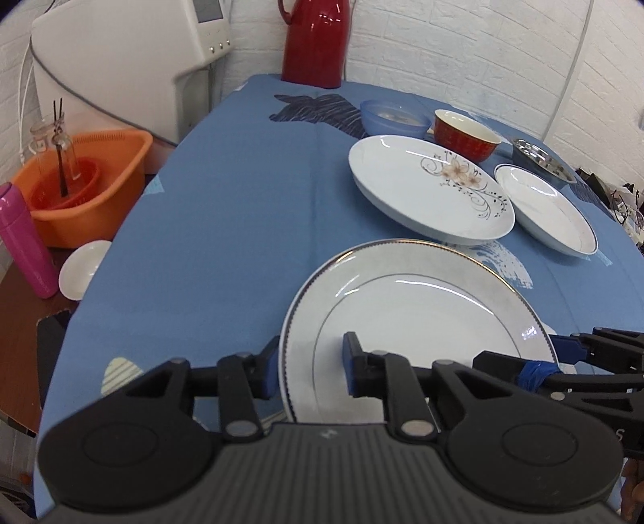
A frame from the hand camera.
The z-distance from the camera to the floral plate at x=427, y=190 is 0.31m.
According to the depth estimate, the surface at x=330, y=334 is 0.17m from the camera.
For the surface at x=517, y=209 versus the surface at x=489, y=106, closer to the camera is the surface at x=517, y=209.
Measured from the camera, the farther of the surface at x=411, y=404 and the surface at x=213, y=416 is the surface at x=213, y=416.
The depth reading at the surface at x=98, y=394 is 0.12m.
